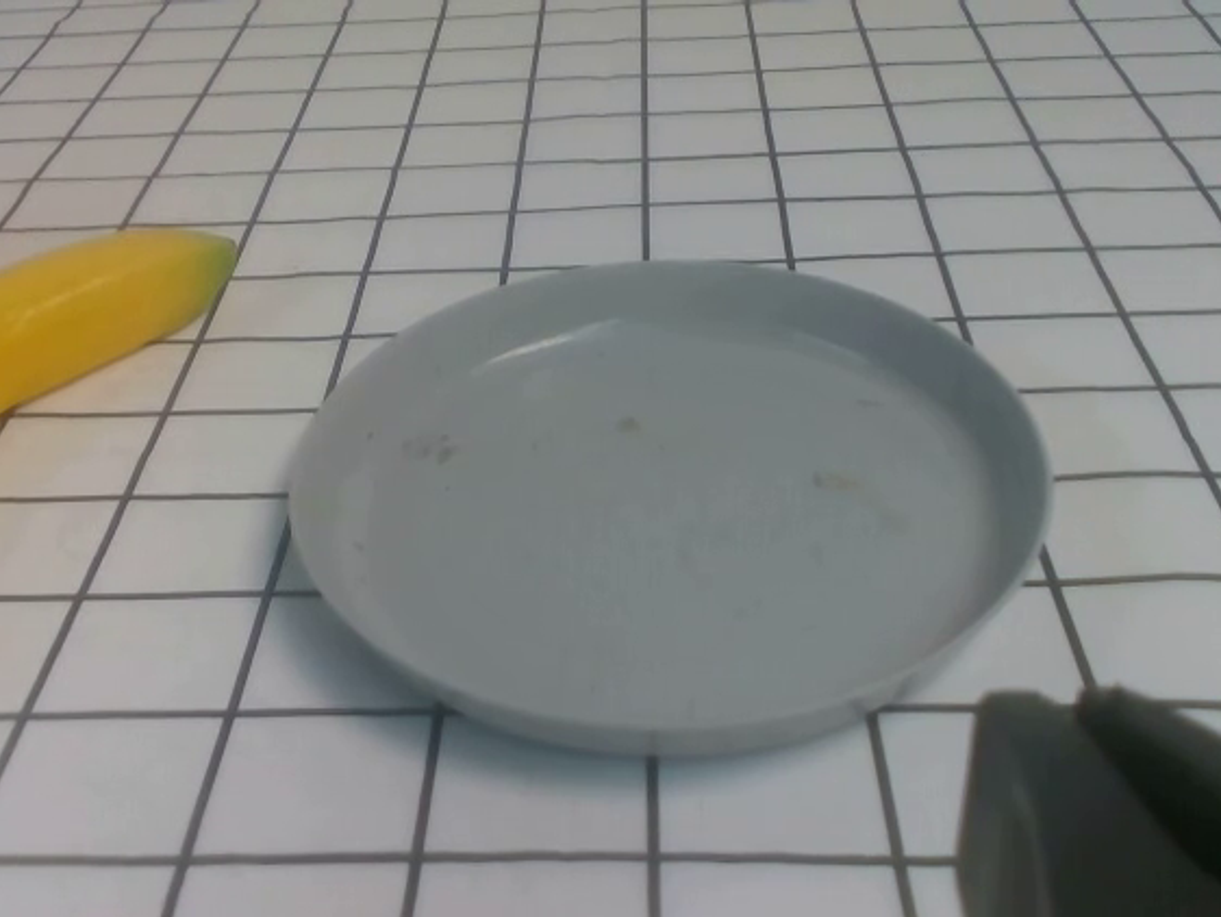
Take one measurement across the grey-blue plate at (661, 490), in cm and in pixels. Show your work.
True size: about 18.3 cm
Opposite edges: (287, 508), (1048, 508)
Size in the image = 1048 - 287 = 761 px
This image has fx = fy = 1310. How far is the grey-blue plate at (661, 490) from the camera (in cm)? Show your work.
Depth = focal length * true size / size in the image = 1310 * 18.3 / 761 = 31.5 cm
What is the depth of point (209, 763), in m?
0.29
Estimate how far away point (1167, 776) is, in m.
0.10
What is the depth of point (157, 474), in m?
0.37
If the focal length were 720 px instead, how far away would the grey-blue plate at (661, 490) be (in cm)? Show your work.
Depth = focal length * true size / size in the image = 720 * 18.3 / 761 = 17.3 cm
